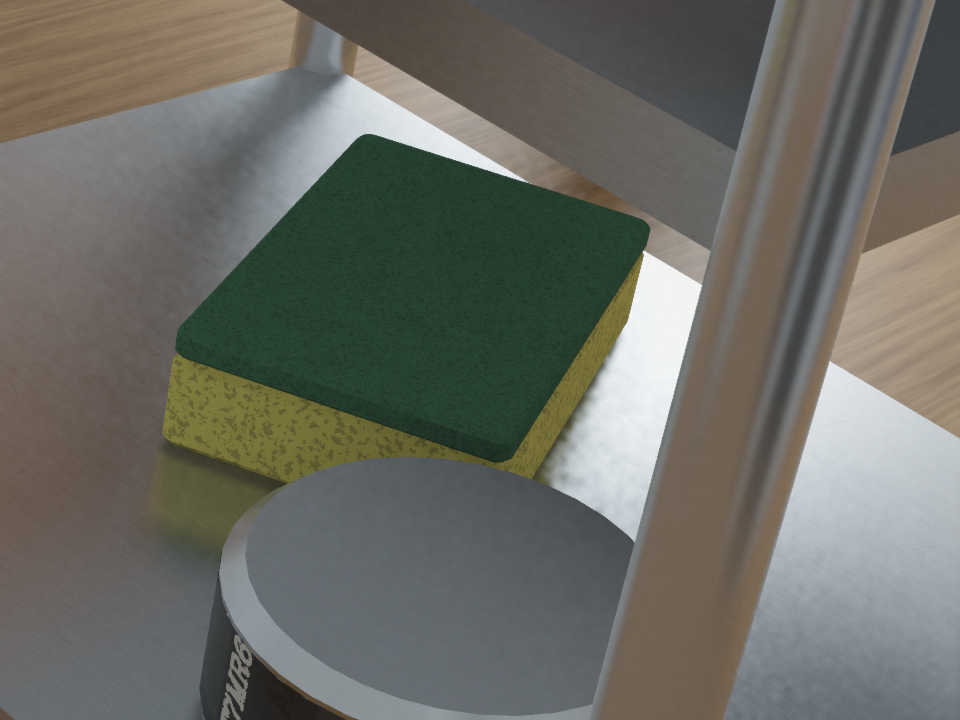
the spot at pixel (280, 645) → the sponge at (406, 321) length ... 12.8 centimeters
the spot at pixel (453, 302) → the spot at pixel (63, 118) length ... 17.6 centimeters
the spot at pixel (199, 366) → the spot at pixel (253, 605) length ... 10.0 centimeters
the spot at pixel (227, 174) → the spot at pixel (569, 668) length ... 24.4 centimeters
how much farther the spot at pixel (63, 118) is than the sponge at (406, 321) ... 14.3 centimeters
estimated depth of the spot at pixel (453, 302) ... 58.4 centimeters
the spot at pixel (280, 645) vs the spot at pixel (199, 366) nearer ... the spot at pixel (280, 645)
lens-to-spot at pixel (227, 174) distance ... 67.5 centimeters
